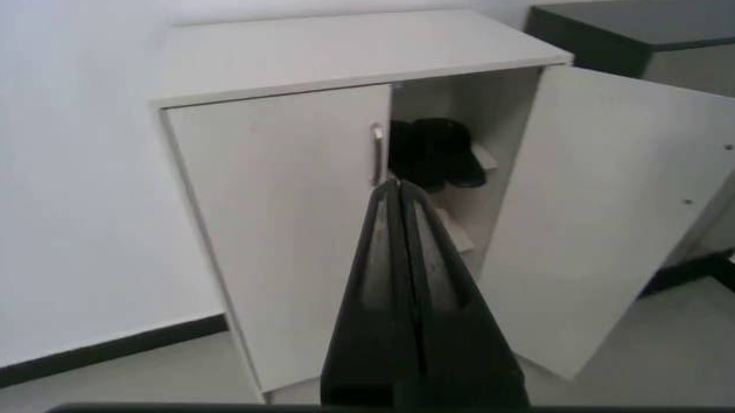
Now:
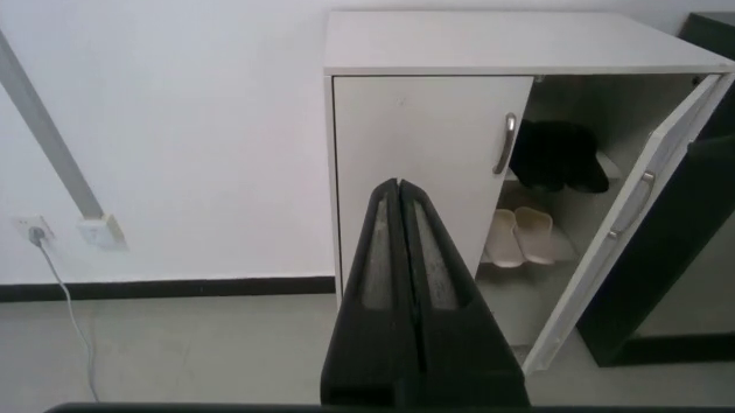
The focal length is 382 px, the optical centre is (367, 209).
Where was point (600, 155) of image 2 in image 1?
[475, 148]
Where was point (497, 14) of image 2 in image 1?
[356, 18]
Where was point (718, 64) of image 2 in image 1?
[555, 56]
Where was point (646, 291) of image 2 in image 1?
hidden
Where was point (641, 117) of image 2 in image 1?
[504, 108]
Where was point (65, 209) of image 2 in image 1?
out of view
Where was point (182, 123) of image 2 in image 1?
[14, 170]
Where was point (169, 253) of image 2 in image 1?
[36, 321]
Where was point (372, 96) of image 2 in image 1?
[216, 124]
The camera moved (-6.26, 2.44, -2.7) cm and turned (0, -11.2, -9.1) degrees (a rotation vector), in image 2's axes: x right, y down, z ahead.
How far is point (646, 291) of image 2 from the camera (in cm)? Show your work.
Same point in image 1: hidden, so can't triangulate
Depth ≈ 73.4 cm
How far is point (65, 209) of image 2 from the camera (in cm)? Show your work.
Same point in image 1: out of view, so can't triangulate
Depth ≈ 81.9 cm
